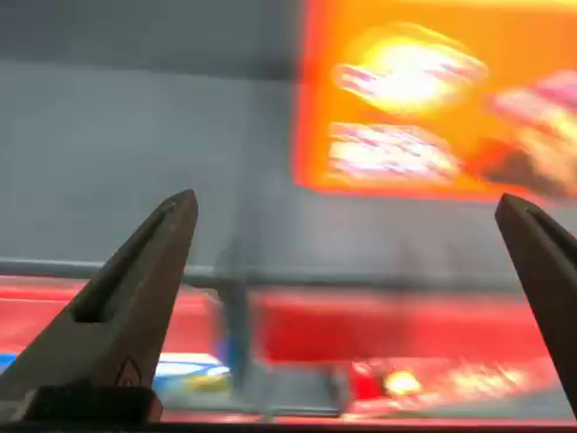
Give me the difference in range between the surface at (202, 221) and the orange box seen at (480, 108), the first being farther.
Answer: Estimated 3.8 cm.
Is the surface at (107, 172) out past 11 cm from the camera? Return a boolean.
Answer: true
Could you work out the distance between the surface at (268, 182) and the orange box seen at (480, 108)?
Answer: Somewhere around 10.4 cm.
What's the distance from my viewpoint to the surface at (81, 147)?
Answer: Roughly 21.4 cm.
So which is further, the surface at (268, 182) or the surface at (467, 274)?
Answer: I think the surface at (268, 182).
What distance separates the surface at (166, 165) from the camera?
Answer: About 20.9 cm.
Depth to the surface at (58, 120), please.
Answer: Around 22.3 cm.
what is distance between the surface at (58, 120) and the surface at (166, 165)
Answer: I'd say 6.9 cm.
